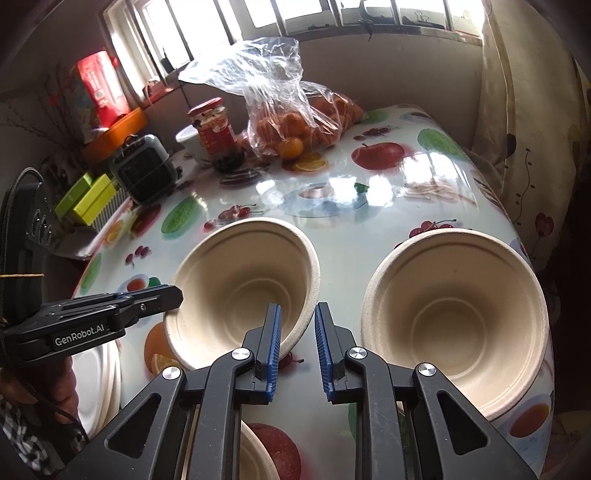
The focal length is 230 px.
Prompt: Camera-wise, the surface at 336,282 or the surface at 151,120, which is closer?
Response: the surface at 336,282

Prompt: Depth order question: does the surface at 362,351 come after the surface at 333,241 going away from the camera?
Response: no

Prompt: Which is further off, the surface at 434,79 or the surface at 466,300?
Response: the surface at 434,79

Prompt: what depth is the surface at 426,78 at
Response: approximately 35.6 centimeters

